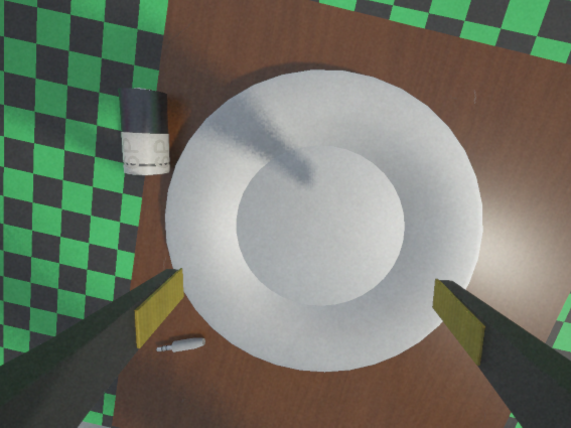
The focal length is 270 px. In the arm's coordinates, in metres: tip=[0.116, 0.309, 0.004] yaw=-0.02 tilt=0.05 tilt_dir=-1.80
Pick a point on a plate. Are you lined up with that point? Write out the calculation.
Plate: pixel (322, 220)
Going straight down, the gripper lands at: (309, 226)
Offset right in the image ≈ 0.009 m
Offset up in the image ≈ 0.004 m
Image right, in the arm's axes = (cos(yaw), sin(yaw)) = (cos(-0.02), sin(-0.02)) = (1.000, -0.020)
Image up, in the arm's axes = (-sin(yaw), cos(yaw)) = (0.020, 1.000)
Move = offset right × image right + offset up × image up = 0.009 × (1.000, -0.020) + 0.004 × (0.020, 1.000) = (0.009, 0.004) m
Target = tip + move = (0.116, 0.309) + (0.009, 0.004) = (0.125, 0.313) m
Distance to move = √(0.009² + 0.004²) = 0.010 m
Lined up (within 0.02 m)? 0.010 < 0.02, so yes
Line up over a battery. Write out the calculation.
Battery: pixel (144, 131)
Going straight down, the gripper lands at: (309, 226)
Offset right in the image ≈ -0.099 m
Offset up in the image ≈ 0.061 m
Image right, in the arm's axes = (cos(yaw), sin(yaw)) = (cos(-0.02), sin(-0.02)) = (1.000, -0.020)
Image up, in the arm's axes = (-sin(yaw), cos(yaw)) = (0.020, 1.000)
Move = offset right × image right + offset up × image up = -0.099 × (1.000, -0.020) + 0.061 × (0.020, 1.000) = (-0.098, 0.063) m
Target = tip + move = (0.116, 0.309) + (-0.098, 0.063) = (0.018, 0.372) m
Distance to move = √((-0.098)² + 0.063²) = 0.117 m
Lined up already (within 0.02 m)? 0.117 ≥ 0.02, so no
